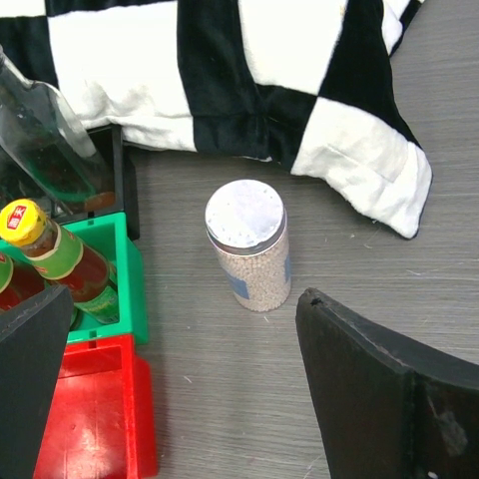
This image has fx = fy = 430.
Along the approach direction, how far must the gripper still advance to reach the yellow-capped sauce bottle located at [65, 259]? Around 12.1 cm
Along the approach direction, how far must the gripper still advance to reach the jar located at [244, 209]? Around 13.5 cm
Is the target, the yellow-capped sauce bottle located at [65, 259], left or right of where the fingers are? Left
In which direction and by how much should the end effector translate sideways to align with the jar located at [244, 209]? 4.4 cm right
